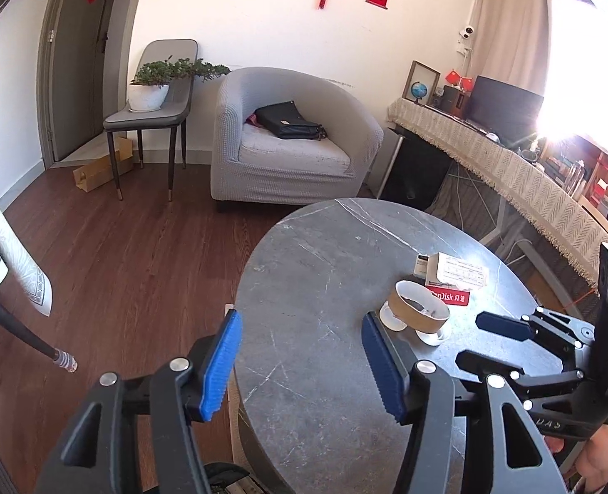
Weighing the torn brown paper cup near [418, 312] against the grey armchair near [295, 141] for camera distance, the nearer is the torn brown paper cup.
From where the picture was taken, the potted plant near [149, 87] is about 33.0 in away.
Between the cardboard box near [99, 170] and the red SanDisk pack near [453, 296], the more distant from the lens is the cardboard box.
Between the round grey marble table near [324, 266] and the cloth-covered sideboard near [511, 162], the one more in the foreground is the round grey marble table.
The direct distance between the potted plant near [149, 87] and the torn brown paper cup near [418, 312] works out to 50.8 in.
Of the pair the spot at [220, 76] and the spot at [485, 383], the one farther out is the spot at [220, 76].
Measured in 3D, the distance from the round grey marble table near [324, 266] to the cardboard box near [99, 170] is 62.2 in.
